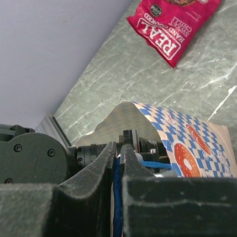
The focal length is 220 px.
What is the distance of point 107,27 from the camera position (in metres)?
0.814

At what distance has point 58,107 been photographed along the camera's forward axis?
2.953ft

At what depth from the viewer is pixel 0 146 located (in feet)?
0.683

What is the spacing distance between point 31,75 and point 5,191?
808 millimetres

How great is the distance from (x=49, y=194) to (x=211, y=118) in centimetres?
49.8

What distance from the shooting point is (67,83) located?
858 mm

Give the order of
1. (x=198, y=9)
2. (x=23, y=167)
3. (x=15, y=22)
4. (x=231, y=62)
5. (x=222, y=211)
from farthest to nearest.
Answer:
(x=15, y=22), (x=198, y=9), (x=231, y=62), (x=23, y=167), (x=222, y=211)

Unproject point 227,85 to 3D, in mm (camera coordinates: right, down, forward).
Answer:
(247, -75, 477)

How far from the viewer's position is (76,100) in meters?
0.809

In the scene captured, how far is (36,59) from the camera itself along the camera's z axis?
0.746m

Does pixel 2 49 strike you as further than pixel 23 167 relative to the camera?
Yes

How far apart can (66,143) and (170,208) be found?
766 mm

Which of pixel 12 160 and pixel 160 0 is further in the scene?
pixel 160 0

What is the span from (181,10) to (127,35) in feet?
0.772

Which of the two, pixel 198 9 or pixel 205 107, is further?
pixel 198 9

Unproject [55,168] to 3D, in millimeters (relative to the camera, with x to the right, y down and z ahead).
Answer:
(-56, 45, 197)

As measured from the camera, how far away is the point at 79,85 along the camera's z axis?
0.825m

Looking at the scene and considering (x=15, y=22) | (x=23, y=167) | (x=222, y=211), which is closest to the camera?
(x=222, y=211)

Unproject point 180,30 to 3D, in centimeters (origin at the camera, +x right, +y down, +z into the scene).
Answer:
(15.8, -22.4, 54.3)

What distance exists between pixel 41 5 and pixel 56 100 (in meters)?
0.343

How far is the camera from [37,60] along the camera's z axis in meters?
0.752

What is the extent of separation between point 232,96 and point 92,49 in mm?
550

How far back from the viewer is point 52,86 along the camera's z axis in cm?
83.5
